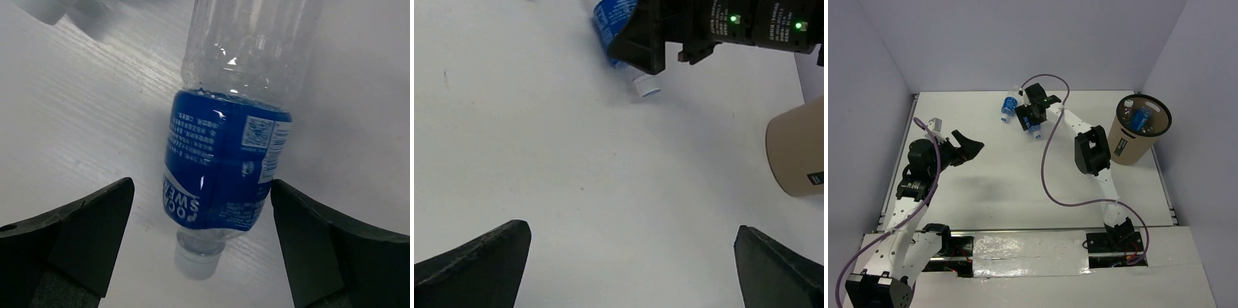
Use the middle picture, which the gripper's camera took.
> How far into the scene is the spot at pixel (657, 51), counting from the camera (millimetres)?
I'd say 372 millimetres.
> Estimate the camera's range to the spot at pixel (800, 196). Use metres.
About 0.673 metres from the camera.
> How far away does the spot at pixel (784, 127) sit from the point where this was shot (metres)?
I'd say 0.649 metres.
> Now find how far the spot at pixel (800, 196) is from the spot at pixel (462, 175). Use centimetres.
Approximately 57.9 centimetres.
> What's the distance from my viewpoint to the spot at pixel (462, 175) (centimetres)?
The depth is 33.4 centimetres.
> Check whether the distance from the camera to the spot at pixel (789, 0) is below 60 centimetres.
Yes
